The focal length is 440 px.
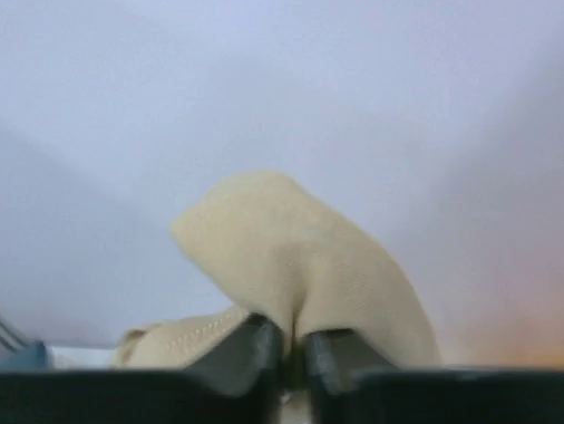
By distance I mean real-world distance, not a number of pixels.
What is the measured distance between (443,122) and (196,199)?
0.958 ft

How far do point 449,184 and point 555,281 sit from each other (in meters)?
0.190

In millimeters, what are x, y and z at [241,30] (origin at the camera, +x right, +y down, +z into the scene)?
(-35, -156, 382)

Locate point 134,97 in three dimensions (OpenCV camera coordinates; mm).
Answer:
(-150, -116, 453)

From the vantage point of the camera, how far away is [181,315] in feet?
0.362

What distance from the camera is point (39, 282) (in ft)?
2.412

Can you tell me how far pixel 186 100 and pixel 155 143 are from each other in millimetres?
72

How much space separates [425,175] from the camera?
438 millimetres

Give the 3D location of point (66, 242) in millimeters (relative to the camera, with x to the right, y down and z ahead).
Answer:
(-315, 45, 646)

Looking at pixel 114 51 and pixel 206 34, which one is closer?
pixel 206 34

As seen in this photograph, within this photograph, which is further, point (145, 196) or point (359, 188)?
point (145, 196)

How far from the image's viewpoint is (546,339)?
1.812 feet

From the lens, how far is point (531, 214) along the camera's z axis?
17.25 inches

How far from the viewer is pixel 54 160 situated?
538 mm

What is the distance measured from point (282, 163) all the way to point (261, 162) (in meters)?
0.023

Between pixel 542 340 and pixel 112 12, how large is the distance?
24.71 inches

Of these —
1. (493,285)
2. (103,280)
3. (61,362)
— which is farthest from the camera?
(61,362)

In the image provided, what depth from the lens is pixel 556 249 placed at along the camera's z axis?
45.9 centimetres

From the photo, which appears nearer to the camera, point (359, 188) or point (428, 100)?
point (428, 100)

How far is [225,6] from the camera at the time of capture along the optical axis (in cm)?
37.1

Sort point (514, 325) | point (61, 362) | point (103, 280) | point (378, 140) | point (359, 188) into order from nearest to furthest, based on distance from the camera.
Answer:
1. point (378, 140)
2. point (359, 188)
3. point (514, 325)
4. point (103, 280)
5. point (61, 362)

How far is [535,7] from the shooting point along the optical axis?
319mm

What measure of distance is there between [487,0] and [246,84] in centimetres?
21.1
